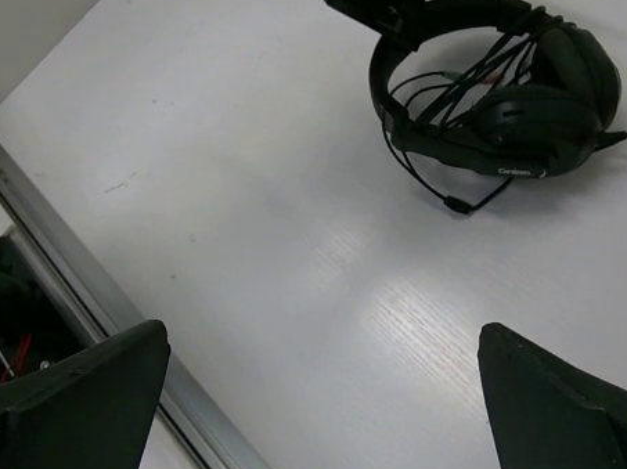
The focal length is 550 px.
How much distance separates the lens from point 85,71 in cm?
68.5

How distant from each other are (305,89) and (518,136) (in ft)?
0.80

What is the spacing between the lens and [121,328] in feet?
1.70

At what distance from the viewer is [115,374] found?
0.12 metres

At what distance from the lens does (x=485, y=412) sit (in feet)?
1.20

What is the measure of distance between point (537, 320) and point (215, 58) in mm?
436

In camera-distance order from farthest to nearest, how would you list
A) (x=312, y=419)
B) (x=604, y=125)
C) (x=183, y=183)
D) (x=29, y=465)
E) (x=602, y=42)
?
(x=183, y=183)
(x=602, y=42)
(x=312, y=419)
(x=604, y=125)
(x=29, y=465)

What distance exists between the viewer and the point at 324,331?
435 millimetres

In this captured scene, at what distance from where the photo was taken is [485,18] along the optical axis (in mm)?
453

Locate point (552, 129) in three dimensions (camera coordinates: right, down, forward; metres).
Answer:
(0.161, -0.071, 0.360)

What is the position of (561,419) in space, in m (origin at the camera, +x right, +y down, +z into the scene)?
(0.043, 0.032, 0.090)

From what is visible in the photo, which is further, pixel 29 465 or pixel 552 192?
pixel 552 192

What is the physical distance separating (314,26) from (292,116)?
0.11 metres

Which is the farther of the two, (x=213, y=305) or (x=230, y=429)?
(x=213, y=305)

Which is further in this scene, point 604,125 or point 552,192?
point 552,192

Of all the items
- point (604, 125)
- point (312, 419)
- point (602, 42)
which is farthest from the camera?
point (602, 42)

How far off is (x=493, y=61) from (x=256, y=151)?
231 mm

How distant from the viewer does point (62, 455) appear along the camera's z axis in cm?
9.5

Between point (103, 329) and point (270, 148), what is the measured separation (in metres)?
0.24

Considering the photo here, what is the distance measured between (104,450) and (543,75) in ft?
1.29

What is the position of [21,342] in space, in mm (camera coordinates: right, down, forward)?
(-282, 105, 531)

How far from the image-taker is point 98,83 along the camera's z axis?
665mm

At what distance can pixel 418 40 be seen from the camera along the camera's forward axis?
45.2 centimetres
